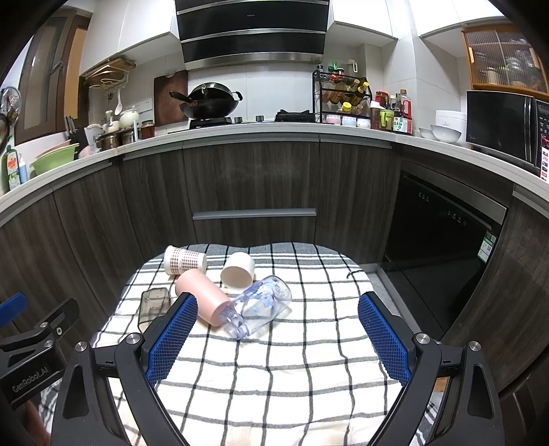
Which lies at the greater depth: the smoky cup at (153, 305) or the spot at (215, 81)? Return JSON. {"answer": "spot at (215, 81)"}
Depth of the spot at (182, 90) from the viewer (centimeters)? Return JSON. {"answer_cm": 108.1}
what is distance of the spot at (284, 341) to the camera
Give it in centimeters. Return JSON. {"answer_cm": 32.7}
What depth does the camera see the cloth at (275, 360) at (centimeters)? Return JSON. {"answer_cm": 29.2}
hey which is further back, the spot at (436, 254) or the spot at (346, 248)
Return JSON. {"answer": "spot at (346, 248)"}
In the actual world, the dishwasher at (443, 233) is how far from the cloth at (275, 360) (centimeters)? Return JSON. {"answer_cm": 70.1}
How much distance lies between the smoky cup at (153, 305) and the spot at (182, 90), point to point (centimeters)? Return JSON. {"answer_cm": 141.8}
